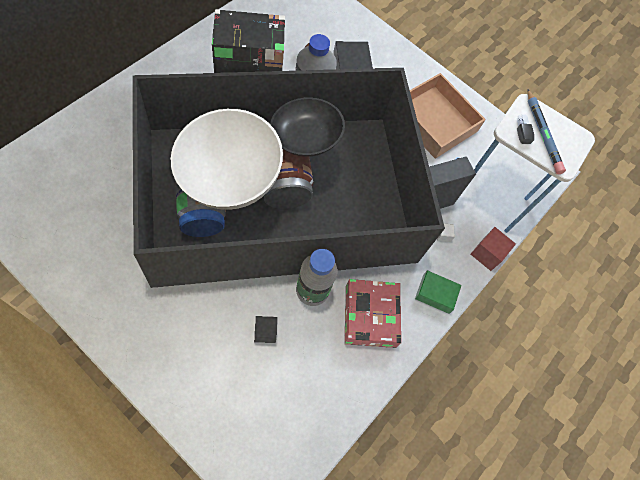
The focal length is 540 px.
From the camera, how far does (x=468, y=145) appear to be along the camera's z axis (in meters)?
0.89

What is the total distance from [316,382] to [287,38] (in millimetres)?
588

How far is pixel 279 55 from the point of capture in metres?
0.72

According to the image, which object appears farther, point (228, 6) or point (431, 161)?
point (228, 6)

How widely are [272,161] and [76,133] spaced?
322 millimetres

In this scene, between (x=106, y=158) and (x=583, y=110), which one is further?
(x=583, y=110)

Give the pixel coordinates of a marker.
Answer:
[546,134]

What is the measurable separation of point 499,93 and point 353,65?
1123 millimetres

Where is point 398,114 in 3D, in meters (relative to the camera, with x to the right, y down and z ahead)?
(0.118, -0.188, 0.803)

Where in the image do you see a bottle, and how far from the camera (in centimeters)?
(316,277), 66.0 centimeters

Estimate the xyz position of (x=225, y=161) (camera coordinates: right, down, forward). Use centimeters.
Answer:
(-13.0, -10.8, 73.7)

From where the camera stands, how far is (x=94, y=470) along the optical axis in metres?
0.56

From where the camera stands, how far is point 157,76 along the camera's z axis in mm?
722

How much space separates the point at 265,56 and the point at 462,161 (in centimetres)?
30.9

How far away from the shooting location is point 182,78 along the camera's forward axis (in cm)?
72.8

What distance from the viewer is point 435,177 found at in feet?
2.43

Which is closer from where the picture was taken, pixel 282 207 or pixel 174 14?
pixel 282 207

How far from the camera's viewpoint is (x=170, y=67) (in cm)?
87.8

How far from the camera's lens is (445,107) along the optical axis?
0.91 metres
